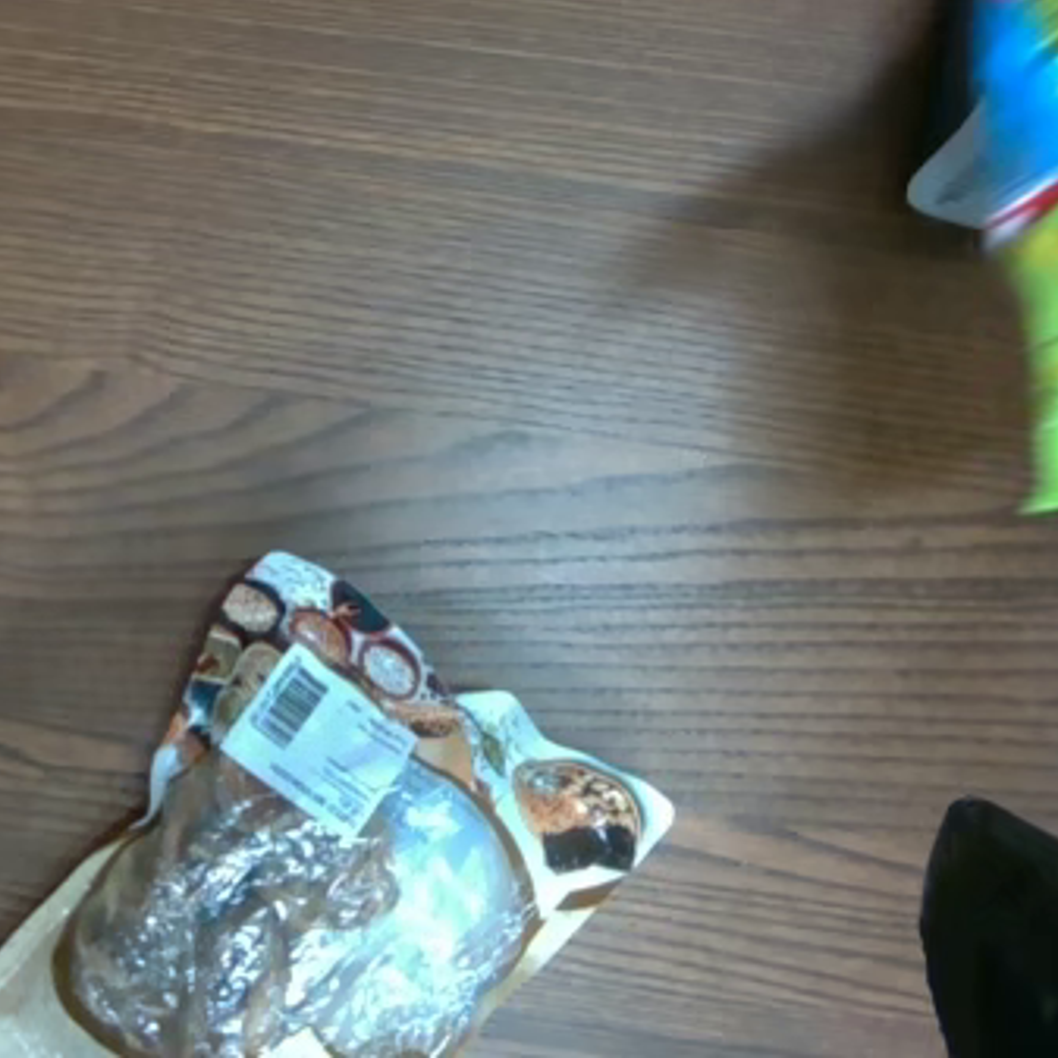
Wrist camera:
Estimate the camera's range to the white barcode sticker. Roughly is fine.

31 cm

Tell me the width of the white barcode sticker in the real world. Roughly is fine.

5 cm

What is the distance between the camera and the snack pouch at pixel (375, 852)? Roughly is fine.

30 cm

